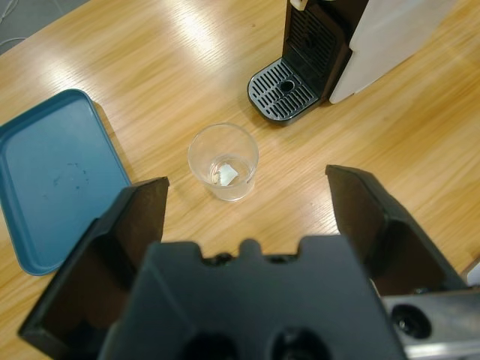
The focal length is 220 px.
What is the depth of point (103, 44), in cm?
35.7
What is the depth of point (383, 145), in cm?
30.6
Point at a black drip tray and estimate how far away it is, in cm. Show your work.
Position in the image: (279, 93)
Edge pixels: (259, 72), (298, 114)
Size in the image = √((298 − 259)² + (114 − 72)²) = 57 px
True size ≈ 8.1 cm
Depth = focal length × true size / size in the image = 220 × 8.1 / 57 = 31.3 cm
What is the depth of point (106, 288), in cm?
7.3
